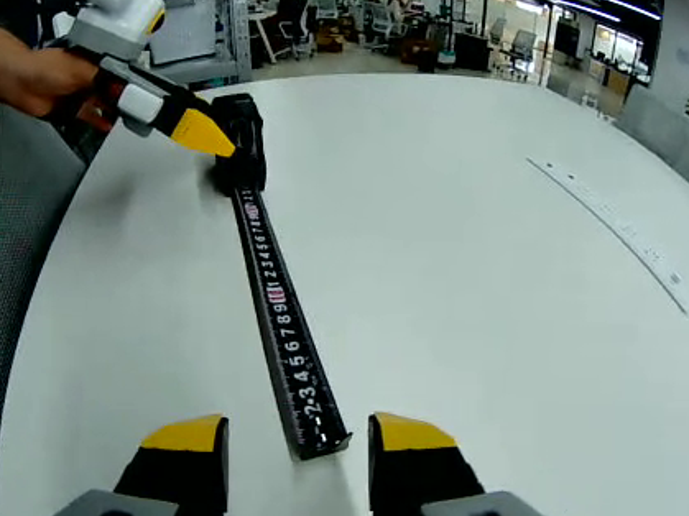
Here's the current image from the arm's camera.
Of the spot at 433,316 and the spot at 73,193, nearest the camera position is the spot at 433,316.
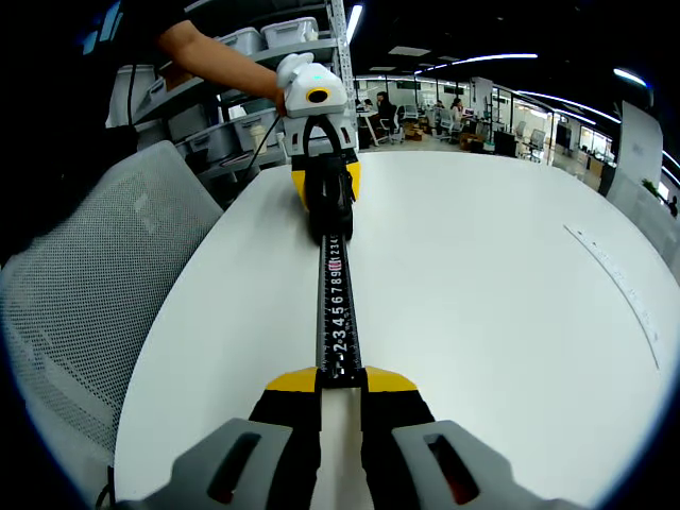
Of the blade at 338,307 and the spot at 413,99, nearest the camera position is the blade at 338,307.
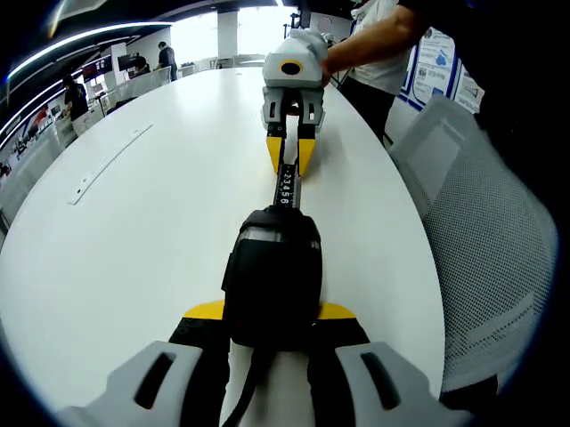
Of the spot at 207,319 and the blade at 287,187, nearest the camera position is the spot at 207,319.
